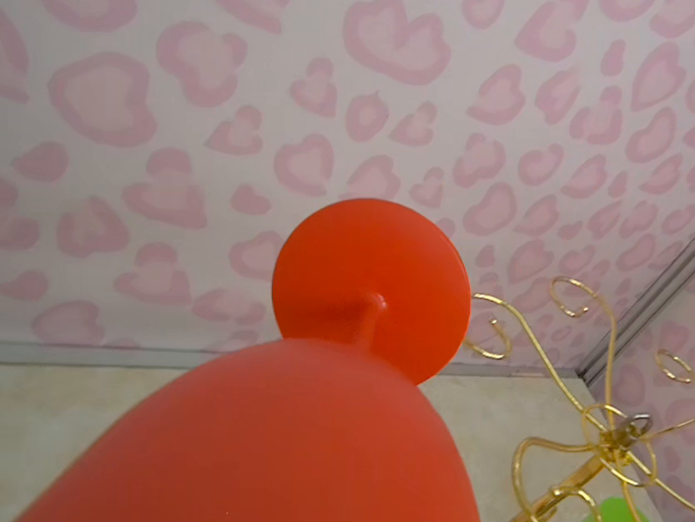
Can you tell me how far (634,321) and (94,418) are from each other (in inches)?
30.77

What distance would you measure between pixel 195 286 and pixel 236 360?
1.782 ft

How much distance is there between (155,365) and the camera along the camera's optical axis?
0.642 m

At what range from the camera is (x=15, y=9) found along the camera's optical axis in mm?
444

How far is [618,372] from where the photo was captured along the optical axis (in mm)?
925

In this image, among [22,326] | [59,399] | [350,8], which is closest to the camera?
[350,8]

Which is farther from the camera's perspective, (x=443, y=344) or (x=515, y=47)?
(x=515, y=47)

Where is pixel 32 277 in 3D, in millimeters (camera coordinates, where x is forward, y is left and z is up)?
(578, 263, -18)

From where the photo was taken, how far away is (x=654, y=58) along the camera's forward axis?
57.6 cm

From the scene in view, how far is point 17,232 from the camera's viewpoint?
546mm

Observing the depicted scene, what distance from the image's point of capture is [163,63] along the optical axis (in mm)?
484

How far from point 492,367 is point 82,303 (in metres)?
0.546

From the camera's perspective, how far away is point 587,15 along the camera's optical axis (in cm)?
53.0

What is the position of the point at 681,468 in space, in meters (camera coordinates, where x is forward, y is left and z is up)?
(0.792, -0.540, -0.315)

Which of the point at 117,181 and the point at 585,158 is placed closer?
the point at 117,181

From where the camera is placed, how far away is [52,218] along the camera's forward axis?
54.6 cm

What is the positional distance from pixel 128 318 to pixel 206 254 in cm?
10.3
